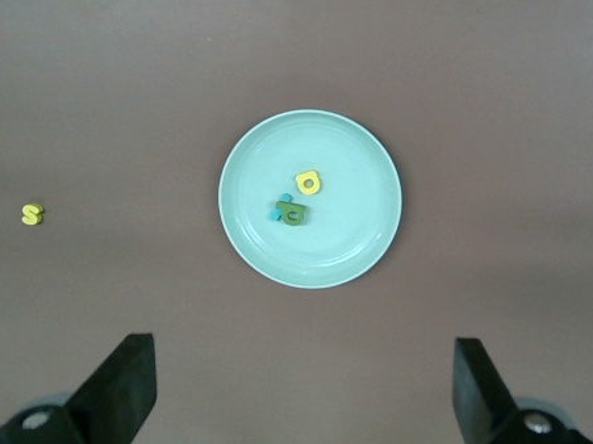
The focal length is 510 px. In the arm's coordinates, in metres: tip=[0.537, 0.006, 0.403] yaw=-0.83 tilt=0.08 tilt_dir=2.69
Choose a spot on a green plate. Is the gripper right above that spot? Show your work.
Green plate: at (249, 241)
Going straight down, the gripper lands at: (356, 165)
Gap right in the picture ≈ -0.121 m
Gap up in the picture ≈ -0.087 m
Picture right, in the arm's axes = (cos(yaw), sin(yaw)) = (cos(-0.83), sin(-0.83)) = (0.675, -0.738)
Picture up, in the arm's axes = (-sin(yaw), cos(yaw)) = (0.738, 0.675)
Move = gap right · picture right + gap up · picture up = -0.121 · (0.675, -0.738) + (-0.087) · (0.738, 0.675) = (-0.146, 0.031) m
New position = tip + move = (0.537, 0.006) + (-0.146, 0.031) = (0.391, 0.037) m
Length of the move = √((-0.146)² + 0.031²) = 0.149 m
Lined up (within 0.02 m)? 0.149 ≥ 0.02, so no
